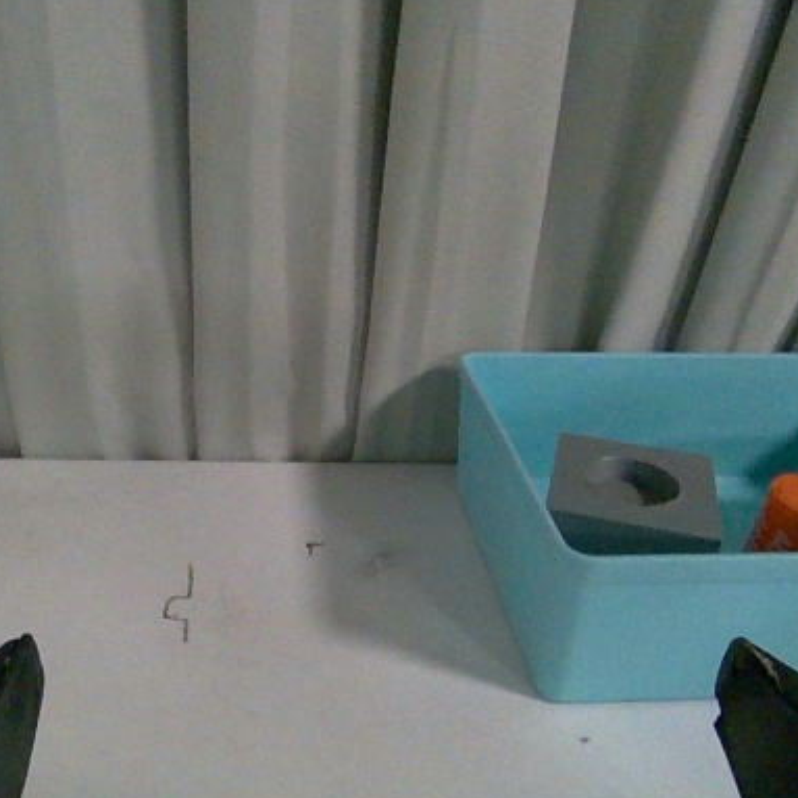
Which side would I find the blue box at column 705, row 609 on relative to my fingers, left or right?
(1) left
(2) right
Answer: (2) right
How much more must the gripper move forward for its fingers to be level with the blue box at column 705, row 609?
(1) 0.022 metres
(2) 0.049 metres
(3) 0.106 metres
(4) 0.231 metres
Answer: (4) 0.231 metres
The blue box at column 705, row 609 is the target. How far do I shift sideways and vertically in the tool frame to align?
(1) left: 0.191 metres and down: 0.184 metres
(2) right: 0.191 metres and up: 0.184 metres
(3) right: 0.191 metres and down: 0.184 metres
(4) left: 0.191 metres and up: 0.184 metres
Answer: (3) right: 0.191 metres and down: 0.184 metres
